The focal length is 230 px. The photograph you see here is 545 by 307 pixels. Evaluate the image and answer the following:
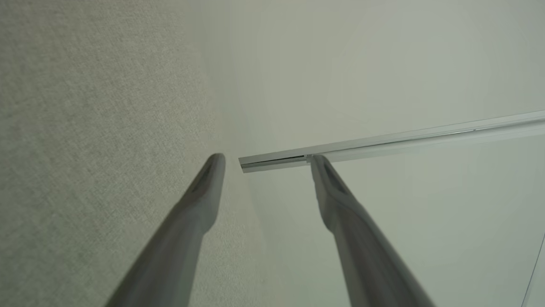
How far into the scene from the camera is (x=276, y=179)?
2.724ft

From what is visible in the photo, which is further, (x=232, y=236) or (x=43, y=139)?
(x=232, y=236)

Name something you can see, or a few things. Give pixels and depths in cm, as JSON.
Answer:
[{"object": "pale wall panel", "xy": [399, 53], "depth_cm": 59.4}]

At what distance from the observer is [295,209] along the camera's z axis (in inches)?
34.58

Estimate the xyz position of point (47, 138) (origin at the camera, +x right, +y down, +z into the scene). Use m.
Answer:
(-0.129, -0.009, 0.128)

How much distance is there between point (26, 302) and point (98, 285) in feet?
0.130

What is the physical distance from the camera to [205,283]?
0.254 meters

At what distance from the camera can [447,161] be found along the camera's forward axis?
2.318 ft

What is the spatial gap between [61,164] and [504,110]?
0.932 metres

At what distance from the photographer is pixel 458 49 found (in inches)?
22.50

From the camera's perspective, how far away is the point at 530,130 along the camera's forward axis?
62.6 centimetres

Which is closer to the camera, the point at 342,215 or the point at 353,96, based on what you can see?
the point at 342,215

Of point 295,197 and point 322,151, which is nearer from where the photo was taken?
point 322,151

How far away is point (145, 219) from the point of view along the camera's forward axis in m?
0.189

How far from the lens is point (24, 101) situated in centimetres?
11.9

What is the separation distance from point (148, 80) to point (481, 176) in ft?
3.053

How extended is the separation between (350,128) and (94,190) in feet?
2.207

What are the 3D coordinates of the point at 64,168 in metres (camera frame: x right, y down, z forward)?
(-0.124, 0.009, 0.135)
